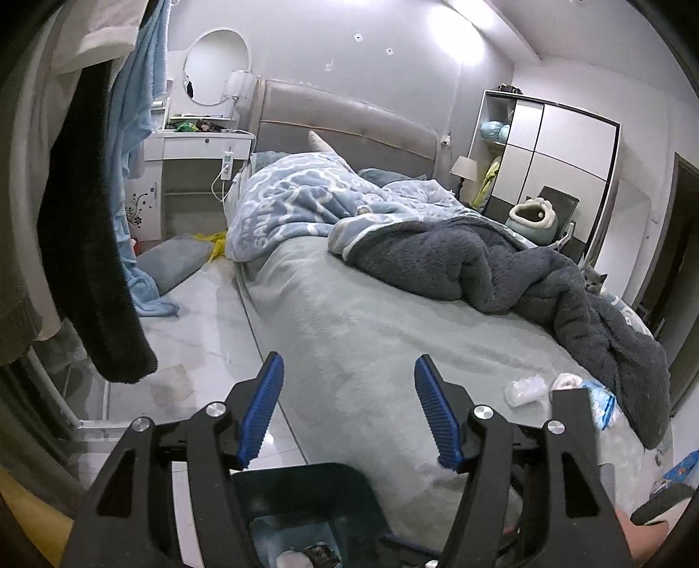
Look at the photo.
estimated depth of pixel <412, 135> (feet) = 5.9
relative depth pixel <353, 127> wrt pixel <410, 374> (feet) = 4.0
z offset pixel <388, 189> from pixel <369, 511> (feet) = 4.1
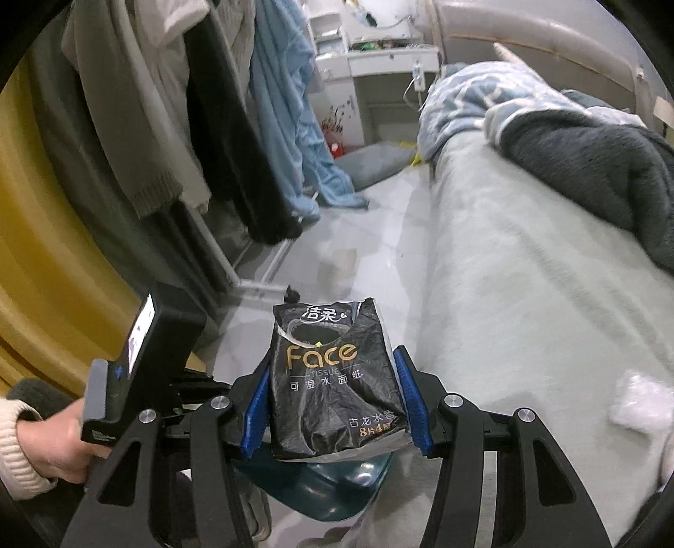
estimated depth of pixel <324, 405> (feet) = 0.3
relative depth pixel <294, 78> wrt pixel <182, 153> (feet) = 1.1
z offset pixel <330, 117> from pixel <526, 331> (feet) = 3.7
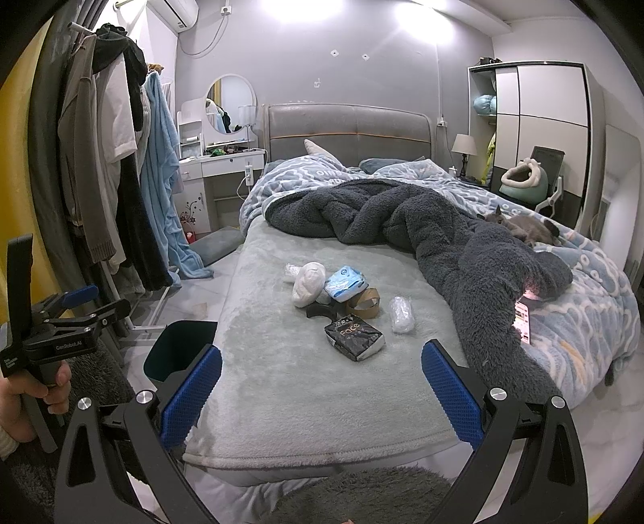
estimated depth of pixel <248, 77> (feet) = 5.0
relative depth pixel <339, 62> wrt pixel <255, 399> (feet) = 4.4
z offset pixel <484, 144> from pixel <131, 196> (feet) = 4.7
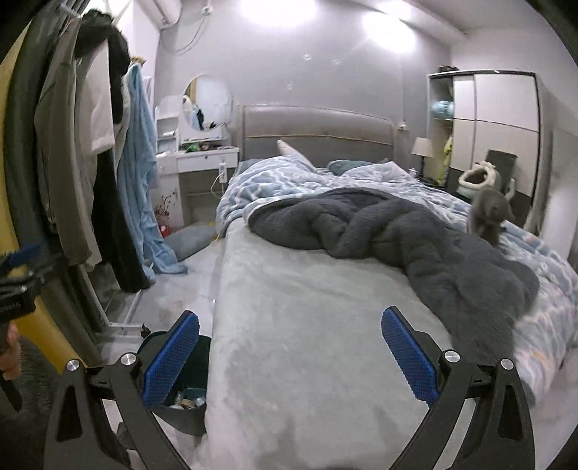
estimated depth of pixel <203, 127> (feet) = 5.6
relative depth pixel <373, 106> wrt pixel <147, 297> (feet) = 3.1
